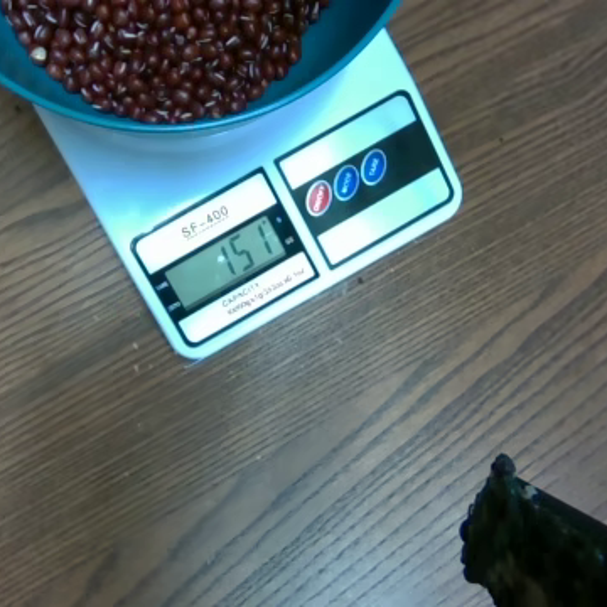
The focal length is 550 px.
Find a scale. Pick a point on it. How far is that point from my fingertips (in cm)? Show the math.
Where the fingertips would meet: at (217, 499), depth: about 9.5 cm
Scale: at (248, 211), depth: about 24.2 cm
Ahead = object depth - fingertip depth = 24.2 - 9.5 = 14.7 cm
Right of the fingertips: about 1.2 cm
Down from the fingertips: about -7.5 cm
Straight-line distance = sqrt(ahead^2 + right^2 + down^2) = sqrt(14.7^2 + 1.2^2 + (-7.5)^2) = 16.5 cm
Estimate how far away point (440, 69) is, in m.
0.264
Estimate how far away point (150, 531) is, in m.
0.262
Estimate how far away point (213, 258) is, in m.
0.243
